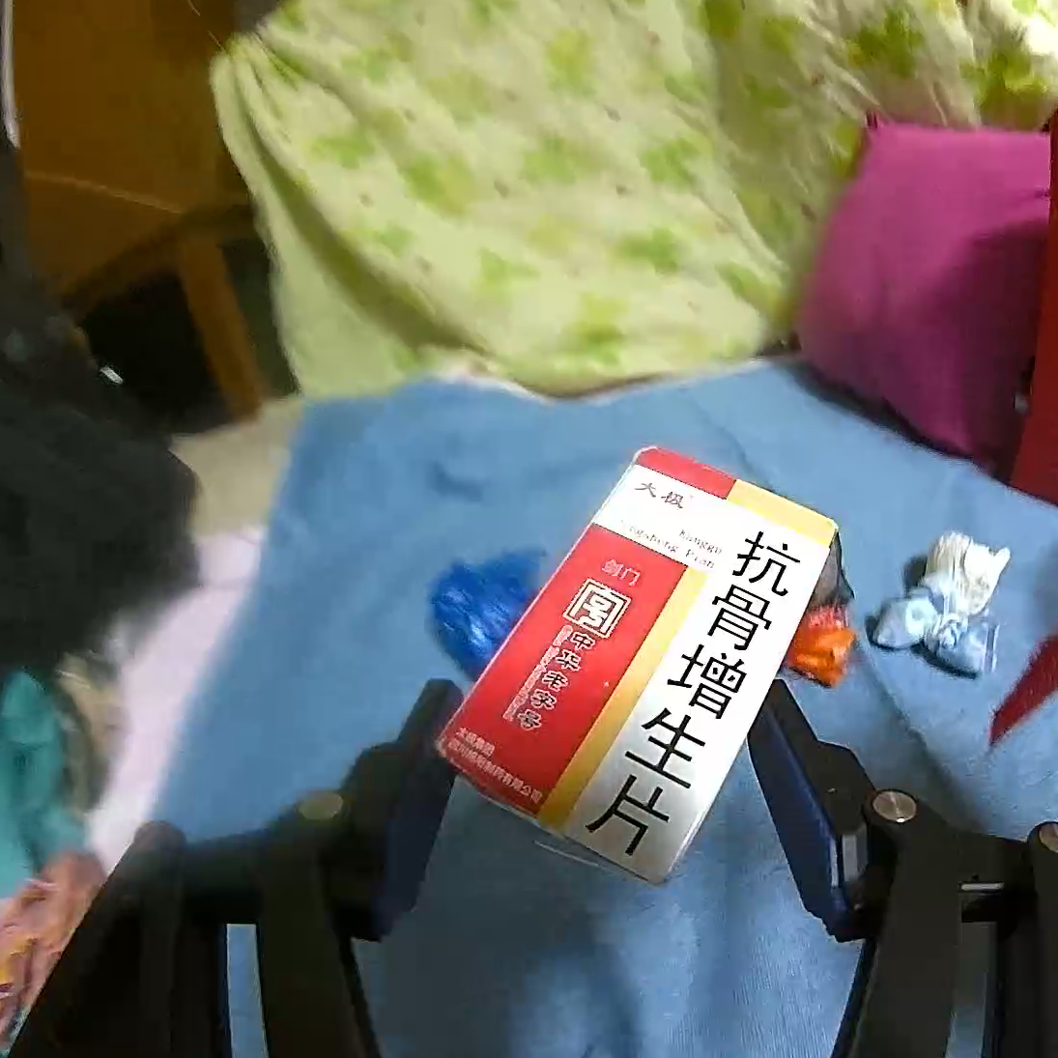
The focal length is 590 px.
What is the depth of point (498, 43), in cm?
73.0
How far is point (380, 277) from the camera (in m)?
0.835
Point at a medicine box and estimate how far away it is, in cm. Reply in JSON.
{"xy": [651, 660], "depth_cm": 10.3}
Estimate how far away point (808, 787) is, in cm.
8.2
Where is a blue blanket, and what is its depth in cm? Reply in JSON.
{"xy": [506, 988], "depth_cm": 22.1}
